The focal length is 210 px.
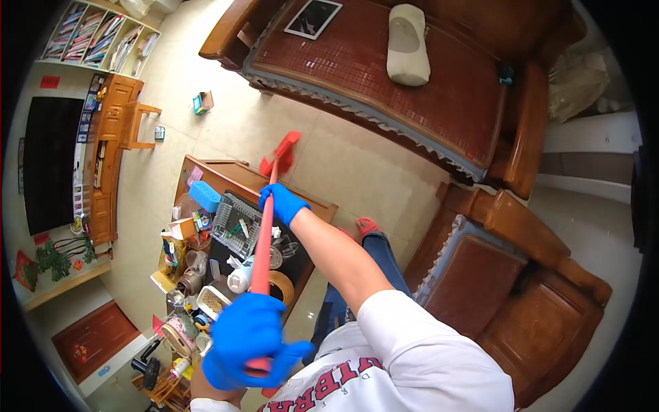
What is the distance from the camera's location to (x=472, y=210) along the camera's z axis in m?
0.673

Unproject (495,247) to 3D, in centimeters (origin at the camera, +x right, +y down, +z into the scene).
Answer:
(73.9, 19.9, 68.0)

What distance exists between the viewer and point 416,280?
0.915 m

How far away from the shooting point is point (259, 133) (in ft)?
3.980

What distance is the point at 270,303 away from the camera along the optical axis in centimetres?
17.6

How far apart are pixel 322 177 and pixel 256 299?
104.9 cm

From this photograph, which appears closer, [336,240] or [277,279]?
[336,240]

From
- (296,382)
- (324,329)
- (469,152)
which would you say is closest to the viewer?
(296,382)

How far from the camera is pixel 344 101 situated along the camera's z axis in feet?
2.426

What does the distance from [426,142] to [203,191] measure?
838 millimetres

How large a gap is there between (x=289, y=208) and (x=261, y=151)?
2.922 feet

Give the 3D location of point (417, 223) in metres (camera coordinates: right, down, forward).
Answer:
(0.546, 0.129, 1.164)

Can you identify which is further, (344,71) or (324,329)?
(344,71)

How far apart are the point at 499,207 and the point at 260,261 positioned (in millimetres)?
679

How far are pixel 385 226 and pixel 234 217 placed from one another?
83.5 centimetres

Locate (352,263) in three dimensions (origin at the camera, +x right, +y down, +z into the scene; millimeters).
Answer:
(43, 95, 316)

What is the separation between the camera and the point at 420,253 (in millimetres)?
994

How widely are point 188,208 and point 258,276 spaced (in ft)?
2.388

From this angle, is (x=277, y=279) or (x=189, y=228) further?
(x=189, y=228)

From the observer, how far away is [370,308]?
0.238 m

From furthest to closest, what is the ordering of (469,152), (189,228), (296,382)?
(189,228)
(469,152)
(296,382)

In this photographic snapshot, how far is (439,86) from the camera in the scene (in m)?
0.636

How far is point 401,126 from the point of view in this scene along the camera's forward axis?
70.2 centimetres
